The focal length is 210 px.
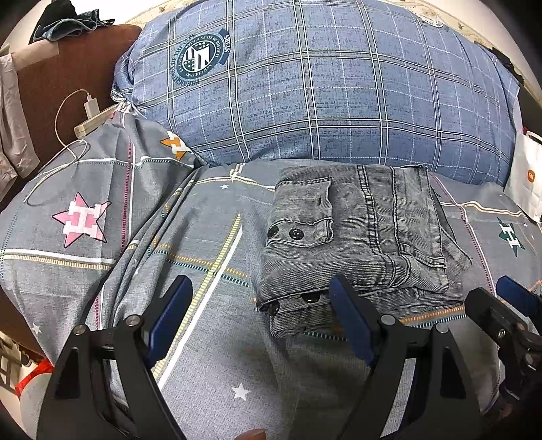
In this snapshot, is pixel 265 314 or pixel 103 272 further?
pixel 103 272

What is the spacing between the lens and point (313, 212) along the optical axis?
8.49 inches

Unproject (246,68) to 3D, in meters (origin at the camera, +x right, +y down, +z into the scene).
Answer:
(-0.032, -0.326, 0.356)

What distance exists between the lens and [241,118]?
0.400m

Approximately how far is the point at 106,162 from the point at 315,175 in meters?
0.369

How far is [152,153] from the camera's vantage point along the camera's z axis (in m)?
0.364

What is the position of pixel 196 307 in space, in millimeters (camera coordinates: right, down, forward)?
(-69, 92, 203)

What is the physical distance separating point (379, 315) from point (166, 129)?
0.513m

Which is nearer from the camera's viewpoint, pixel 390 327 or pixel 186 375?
pixel 390 327

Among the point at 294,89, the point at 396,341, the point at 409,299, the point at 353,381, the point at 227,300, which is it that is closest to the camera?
the point at 396,341

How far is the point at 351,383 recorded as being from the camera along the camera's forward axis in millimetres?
121

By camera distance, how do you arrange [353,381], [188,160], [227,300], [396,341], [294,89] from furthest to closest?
[188,160] > [294,89] > [227,300] > [353,381] > [396,341]

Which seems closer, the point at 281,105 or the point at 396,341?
the point at 396,341

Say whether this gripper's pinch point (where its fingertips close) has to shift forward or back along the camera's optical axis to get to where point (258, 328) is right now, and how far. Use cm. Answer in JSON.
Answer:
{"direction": "forward", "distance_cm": 4.9}

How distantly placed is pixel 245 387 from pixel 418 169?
33.6cm

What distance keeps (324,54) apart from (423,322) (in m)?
0.482

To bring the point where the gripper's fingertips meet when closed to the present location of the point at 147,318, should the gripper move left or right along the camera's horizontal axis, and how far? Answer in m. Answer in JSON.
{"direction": "left", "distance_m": 0.047}

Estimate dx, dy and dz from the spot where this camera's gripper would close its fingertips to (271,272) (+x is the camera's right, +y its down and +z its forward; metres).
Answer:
(0.009, 0.007, 0.039)

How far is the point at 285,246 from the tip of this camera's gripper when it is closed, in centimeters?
6.6

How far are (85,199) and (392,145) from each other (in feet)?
1.973

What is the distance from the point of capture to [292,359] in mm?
151

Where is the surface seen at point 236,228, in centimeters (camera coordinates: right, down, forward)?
(-3.3, 1.0, 28.4)

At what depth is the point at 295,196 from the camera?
0.790ft

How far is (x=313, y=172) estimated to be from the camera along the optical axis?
270 mm

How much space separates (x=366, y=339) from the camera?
0.212ft

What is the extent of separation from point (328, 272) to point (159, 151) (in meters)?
0.398

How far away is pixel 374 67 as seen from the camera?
30.2 cm
